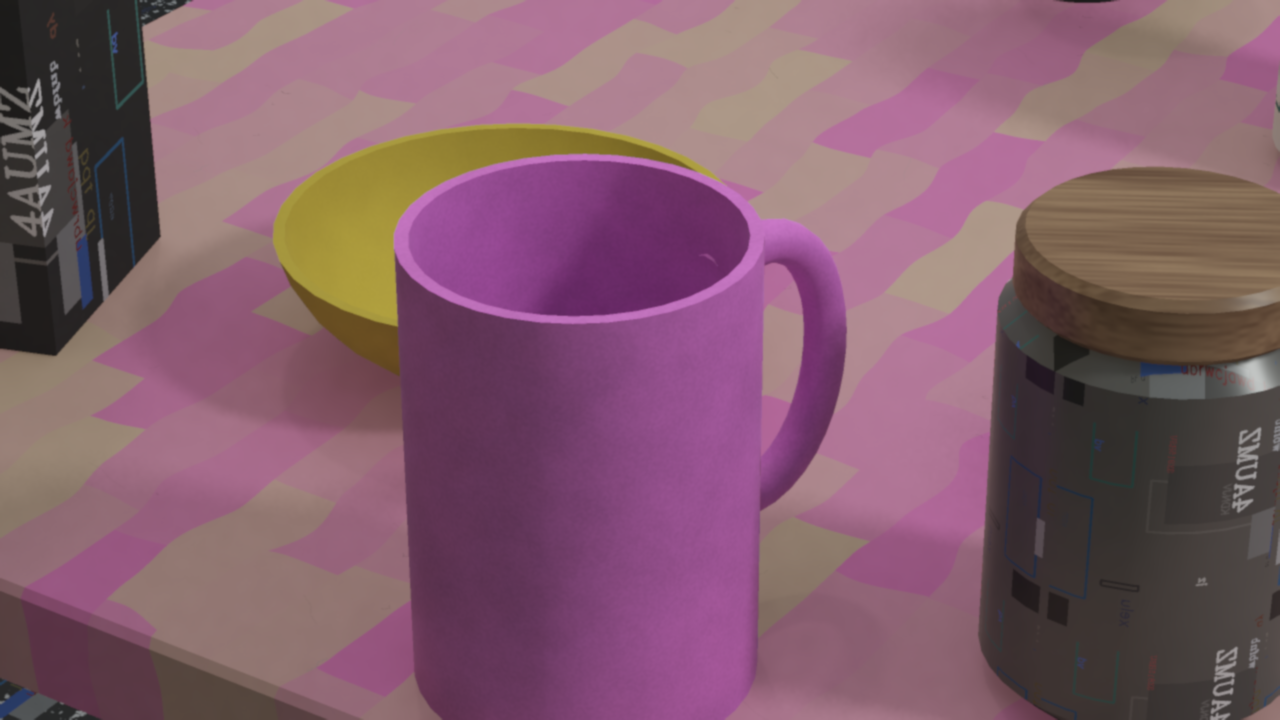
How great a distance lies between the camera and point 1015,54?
39.33 inches

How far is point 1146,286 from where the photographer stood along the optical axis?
2.073 feet

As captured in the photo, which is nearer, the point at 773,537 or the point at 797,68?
the point at 773,537

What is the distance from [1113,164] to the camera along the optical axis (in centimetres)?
92.9

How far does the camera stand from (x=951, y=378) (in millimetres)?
819

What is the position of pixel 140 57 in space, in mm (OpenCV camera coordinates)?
(-136, -82, 859)

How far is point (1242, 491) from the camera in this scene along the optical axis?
646 mm

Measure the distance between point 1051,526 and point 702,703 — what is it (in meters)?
0.085

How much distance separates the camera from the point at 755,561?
0.685m

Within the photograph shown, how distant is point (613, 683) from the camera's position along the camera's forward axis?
2.184 ft

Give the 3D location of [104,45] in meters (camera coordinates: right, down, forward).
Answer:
(-0.142, -0.083, 0.835)

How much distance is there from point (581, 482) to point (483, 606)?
41 millimetres

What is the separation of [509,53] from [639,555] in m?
0.378

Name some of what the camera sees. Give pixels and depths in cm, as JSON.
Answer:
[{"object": "mug", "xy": [596, 434], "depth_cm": 63.5}]

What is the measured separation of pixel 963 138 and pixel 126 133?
9.94 inches

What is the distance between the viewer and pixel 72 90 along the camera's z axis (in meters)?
0.818

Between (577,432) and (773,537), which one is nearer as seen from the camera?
(577,432)

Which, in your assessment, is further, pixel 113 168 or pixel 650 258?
pixel 113 168
